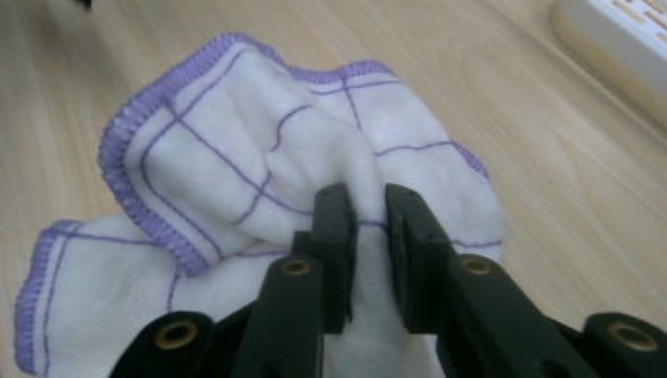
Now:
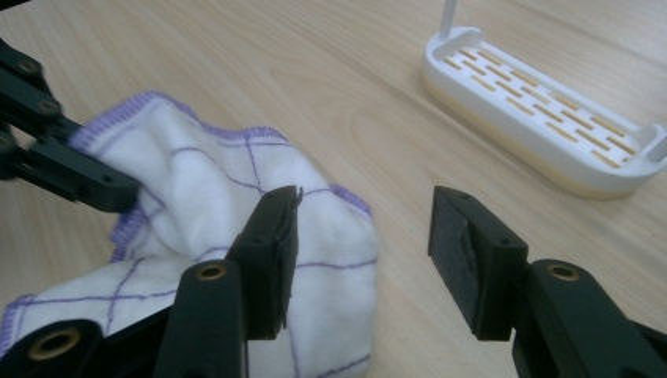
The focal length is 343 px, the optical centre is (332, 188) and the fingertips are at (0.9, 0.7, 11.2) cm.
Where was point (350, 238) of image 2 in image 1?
[478, 209]
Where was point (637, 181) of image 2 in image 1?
out of view
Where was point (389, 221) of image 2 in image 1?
[510, 193]
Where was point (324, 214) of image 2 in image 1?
[449, 176]
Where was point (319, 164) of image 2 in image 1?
[432, 108]
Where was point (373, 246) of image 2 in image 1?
[502, 224]
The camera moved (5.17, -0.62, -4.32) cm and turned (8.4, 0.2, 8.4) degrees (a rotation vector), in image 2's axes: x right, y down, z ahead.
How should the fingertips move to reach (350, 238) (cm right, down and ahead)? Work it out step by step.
Same point in image 1: (478, 209)
Lens distortion: small
Corrected for the turn = (478, 209) rotated by (-8.4, -0.2, -8.4) degrees = (484, 238)
Parallax in x = 484 − 350 = 134 px
Pixels from centre = 484 − 332 = 152 px
Depth = (focal length × move right − pixels from centre × move ahead) ÷ parallax = (343 × 5.17 − 152 × (-4.32)) ÷ 134 = (1773.31 − (-656.64)) ÷ 134 = 2429.95 ÷ 134 = 18.1 cm
Right of the camera = (x − centre x) × depth ÷ focal length = (350 − 332) × 18.1 ÷ 343 = 0.9 cm
Down from the camera = (y − centre y) × depth ÷ focal length = (238 − 188) × 18.1 ÷ 343 = 2.6 cm
Offset = (right, down, depth) − fingertips = (0.9, 2.6, 18.1) − (0.9, 0.7, 11.2) = (0.0, 1.9, 6.9) cm
Is that point where the fingertips would close? no
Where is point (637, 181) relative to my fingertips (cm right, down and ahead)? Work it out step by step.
Same point in image 1: out of view, so can't triangulate
Depth ≈ 18.9 cm
Right of the camera ≈ 17.0 cm
Down from the camera ≈ -0.4 cm
Offset = (right, down, depth) − fingertips = (17.0, -0.4, 18.9) − (0.9, 0.7, 11.2) = (16.1, -1.1, 7.7) cm
Is that point where the fingertips would close? no
